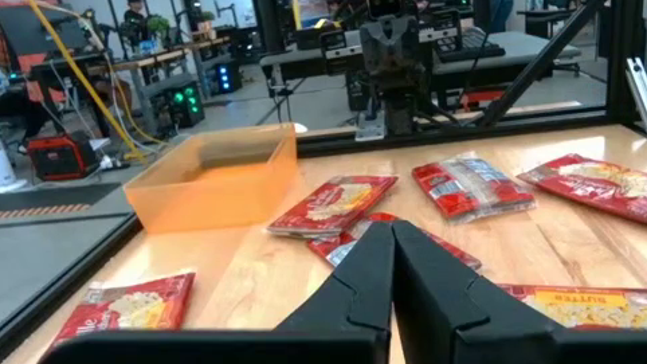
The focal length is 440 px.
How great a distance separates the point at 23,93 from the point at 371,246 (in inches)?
192.26

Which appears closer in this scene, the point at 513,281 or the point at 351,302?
the point at 351,302

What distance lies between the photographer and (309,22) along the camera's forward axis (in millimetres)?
1248

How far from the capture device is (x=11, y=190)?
385.3cm

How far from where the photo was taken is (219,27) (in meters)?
5.025

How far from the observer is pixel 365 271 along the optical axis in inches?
3.04

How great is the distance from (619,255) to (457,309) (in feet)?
1.313

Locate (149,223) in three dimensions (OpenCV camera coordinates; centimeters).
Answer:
(-22.3, 5.3, 57.9)

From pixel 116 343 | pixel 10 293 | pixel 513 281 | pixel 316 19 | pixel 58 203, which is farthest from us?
pixel 58 203

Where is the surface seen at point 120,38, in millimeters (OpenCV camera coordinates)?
(-1928, -1369, 4227)

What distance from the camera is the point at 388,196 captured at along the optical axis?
0.571 m

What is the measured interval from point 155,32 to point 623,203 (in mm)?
4867

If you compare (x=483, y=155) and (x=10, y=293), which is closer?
(x=483, y=155)

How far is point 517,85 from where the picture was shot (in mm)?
682

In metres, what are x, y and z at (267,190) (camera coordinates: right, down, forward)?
(-0.070, 0.010, 0.563)

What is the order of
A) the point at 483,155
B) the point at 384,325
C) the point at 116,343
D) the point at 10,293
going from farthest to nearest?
the point at 10,293 → the point at 483,155 → the point at 384,325 → the point at 116,343

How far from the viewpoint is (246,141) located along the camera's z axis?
0.780 m

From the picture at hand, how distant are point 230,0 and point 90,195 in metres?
2.741

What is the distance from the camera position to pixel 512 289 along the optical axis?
0.354 meters

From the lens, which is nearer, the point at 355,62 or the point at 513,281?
the point at 513,281

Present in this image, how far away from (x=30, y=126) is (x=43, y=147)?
23.38 inches

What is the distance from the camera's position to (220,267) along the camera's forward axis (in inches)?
18.83

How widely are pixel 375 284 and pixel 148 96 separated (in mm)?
4698
